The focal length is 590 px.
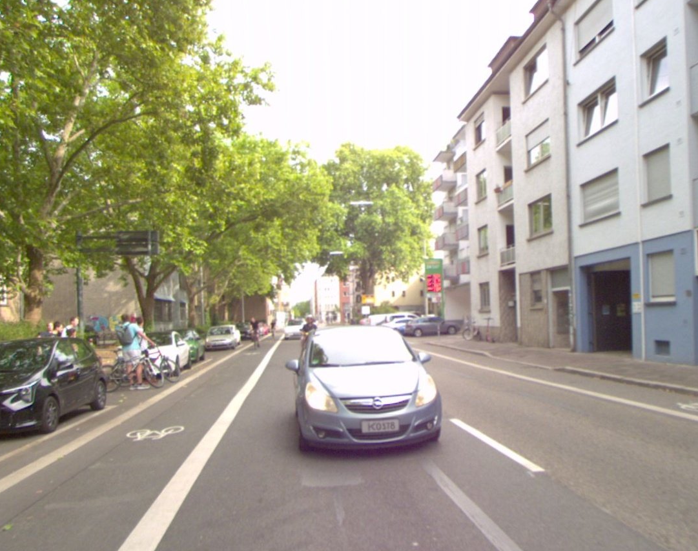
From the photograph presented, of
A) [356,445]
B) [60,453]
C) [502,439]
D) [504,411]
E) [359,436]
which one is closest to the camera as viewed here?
[356,445]

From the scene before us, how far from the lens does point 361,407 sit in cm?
619

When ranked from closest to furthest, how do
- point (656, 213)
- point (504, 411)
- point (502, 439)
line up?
1. point (502, 439)
2. point (504, 411)
3. point (656, 213)

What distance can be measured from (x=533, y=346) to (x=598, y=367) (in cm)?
763

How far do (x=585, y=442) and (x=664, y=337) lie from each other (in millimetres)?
9467

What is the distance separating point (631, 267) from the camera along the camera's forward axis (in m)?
16.5

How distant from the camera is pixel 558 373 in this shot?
1607 centimetres

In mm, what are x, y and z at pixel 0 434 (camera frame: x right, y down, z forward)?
(-4869, 2274, 8579)

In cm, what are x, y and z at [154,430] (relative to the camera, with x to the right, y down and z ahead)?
(-311, 255, 970)

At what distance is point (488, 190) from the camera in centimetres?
2922

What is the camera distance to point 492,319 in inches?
1127

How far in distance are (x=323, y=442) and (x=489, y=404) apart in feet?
17.6

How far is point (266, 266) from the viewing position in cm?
5908

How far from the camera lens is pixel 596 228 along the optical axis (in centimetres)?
1853

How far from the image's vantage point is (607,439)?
7372mm

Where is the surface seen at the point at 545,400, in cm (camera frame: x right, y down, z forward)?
(384, 242, 1091)

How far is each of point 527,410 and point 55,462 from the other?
7.17m

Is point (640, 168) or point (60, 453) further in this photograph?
point (640, 168)

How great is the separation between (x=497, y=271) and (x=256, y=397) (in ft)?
58.6

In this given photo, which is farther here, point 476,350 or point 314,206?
point 314,206

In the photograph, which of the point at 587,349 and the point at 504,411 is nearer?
the point at 504,411

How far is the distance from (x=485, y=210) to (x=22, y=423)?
24644mm

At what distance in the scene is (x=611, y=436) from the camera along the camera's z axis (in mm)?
7473
